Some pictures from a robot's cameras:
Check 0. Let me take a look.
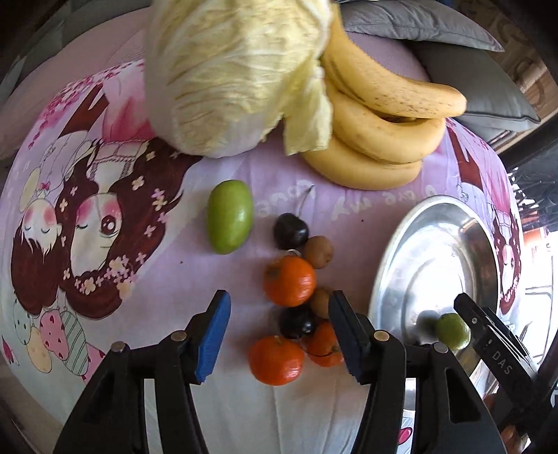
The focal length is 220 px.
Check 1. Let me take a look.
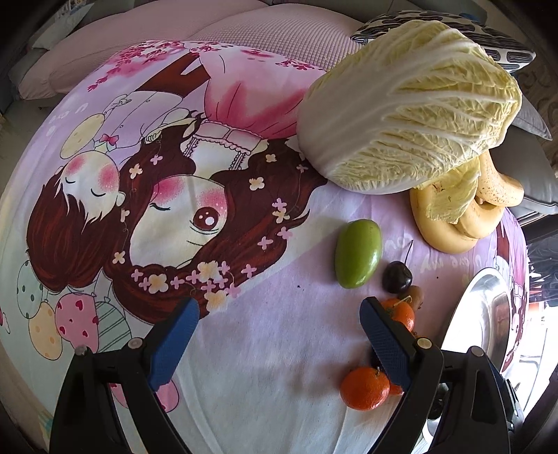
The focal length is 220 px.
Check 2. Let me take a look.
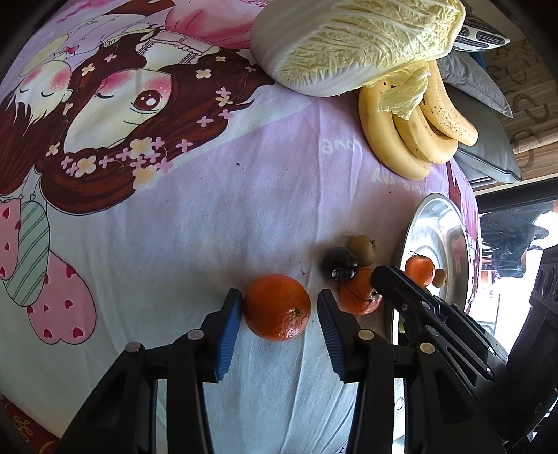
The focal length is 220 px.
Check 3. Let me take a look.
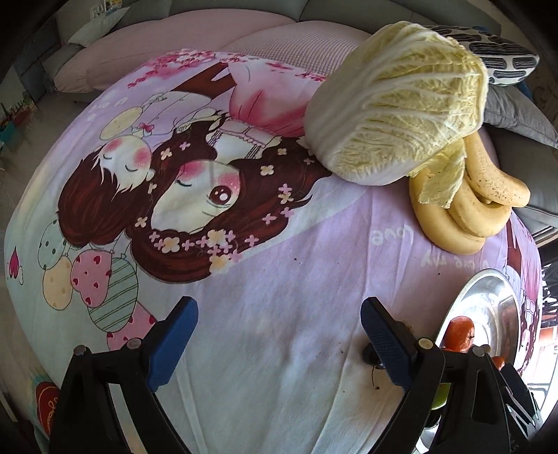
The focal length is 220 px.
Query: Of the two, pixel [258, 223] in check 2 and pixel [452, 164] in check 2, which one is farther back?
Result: I think pixel [452, 164] in check 2.
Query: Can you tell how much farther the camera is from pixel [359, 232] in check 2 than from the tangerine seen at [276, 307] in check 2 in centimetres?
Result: I'd say 6.6 cm.
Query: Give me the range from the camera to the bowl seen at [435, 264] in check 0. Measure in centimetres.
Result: 18.9 cm, roughly.
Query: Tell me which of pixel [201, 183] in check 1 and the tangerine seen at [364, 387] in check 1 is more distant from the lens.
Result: Pixel [201, 183] in check 1, I'd say.
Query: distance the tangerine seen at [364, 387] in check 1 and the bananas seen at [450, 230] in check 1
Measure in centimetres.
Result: About 17.4 cm.
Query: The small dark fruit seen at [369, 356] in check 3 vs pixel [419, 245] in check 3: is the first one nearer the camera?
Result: yes
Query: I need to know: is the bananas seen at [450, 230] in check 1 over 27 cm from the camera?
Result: no
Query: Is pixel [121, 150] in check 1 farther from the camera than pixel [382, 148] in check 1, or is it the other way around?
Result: pixel [121, 150] in check 1
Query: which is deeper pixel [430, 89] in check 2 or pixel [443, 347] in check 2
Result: Pixel [430, 89] in check 2, it's more distant.
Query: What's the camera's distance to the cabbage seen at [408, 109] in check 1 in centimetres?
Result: Around 7.6 cm.
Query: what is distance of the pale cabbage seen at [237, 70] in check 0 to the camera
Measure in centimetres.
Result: I'd say 7.2 cm.
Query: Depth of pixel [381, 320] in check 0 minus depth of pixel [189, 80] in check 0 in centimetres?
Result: It's 9.5 cm deeper.
